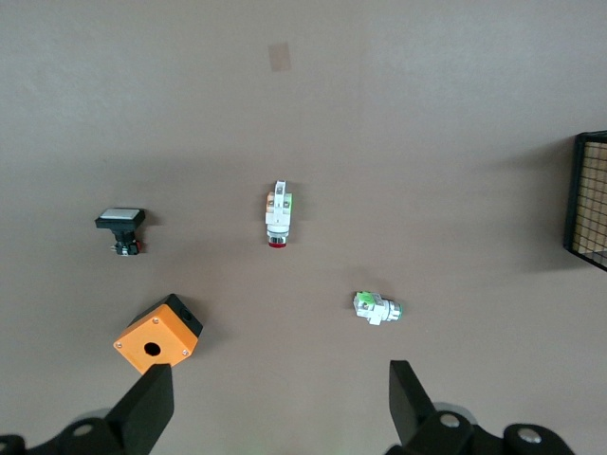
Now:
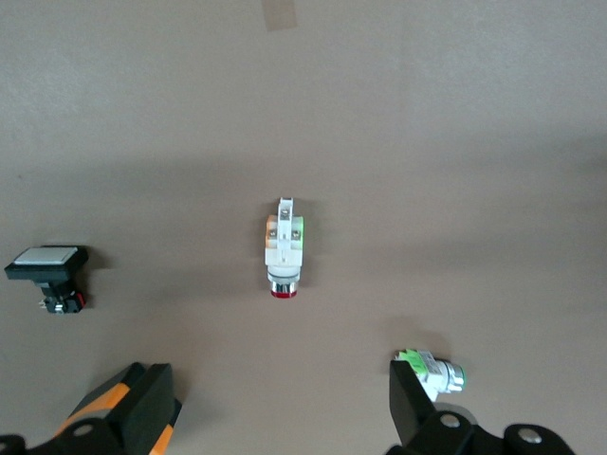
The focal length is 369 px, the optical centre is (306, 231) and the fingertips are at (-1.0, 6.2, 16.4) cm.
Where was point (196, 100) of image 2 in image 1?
[223, 113]
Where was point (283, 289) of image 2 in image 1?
[276, 241]
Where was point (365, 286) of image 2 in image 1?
[334, 244]
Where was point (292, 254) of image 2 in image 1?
[283, 217]
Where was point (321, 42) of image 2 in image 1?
[307, 79]
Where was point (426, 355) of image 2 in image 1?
[376, 296]
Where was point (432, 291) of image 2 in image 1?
[380, 250]
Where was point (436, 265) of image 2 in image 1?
[383, 232]
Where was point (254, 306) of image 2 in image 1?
[257, 255]
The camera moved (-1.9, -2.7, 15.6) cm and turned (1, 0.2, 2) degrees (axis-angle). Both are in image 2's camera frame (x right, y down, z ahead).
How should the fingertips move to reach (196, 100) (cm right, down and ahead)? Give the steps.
Match in image 1: (223, 113)
Lens distortion: small
Corrected for the turn = (223, 113) rotated by (-1, -0.2, -2) degrees = (218, 123)
Parallax in y = 123 - 100 = 23 px
Pixels from centre = 123 - 231 = -108 px
Depth = (focal length * move down - pixels from centre * move ahead) / parallax = (369 * (-2.7) - (-108) * 15.6) / 23 = (-996.3 - (-1684.8)) / 23 = 688.5 / 23 = 29.9 cm
Right of the camera ≈ -9.0 cm
Down from the camera ≈ -10.8 cm
From the fingertips = (right, down, depth) - fingertips = (-9.0, -10.8, 29.9) - (-1.0, 6.2, 16.4) = (-8.0, -17.0, 13.5) cm
Would closing now pinch that exact spot? no
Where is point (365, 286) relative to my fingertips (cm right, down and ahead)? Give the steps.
Match in image 1: (334, 244)
Lens distortion: small
Corrected for the turn = (334, 244) rotated by (-1, -0.2, -2) degrees = (333, 249)
Parallax in y = 249 - 286 = -37 px
Pixels from centre = 249 - 231 = 18 px
Depth = (focal length * move down - pixels from centre * move ahead) / parallax = (369 * (-2.7) - 18 * 15.6) / (-37) = (-996.3 - 280.8) / (-37) = -1277.1 / (-37) = 34.5 cm
Right of the camera = (x - centre x) * depth / focal length = (365 - 306) * 34.5 / 369 = 5.5 cm
Down from the camera = (y - centre y) * depth / focal length = (286 - 231) * 34.5 / 369 = 5.1 cm
From the fingertips = (right, down, depth) - fingertips = (5.5, 5.1, 34.5) - (-1.0, 6.2, 16.4) = (6.5, -1.1, 18.1) cm
Would closing now pinch that exact spot? no
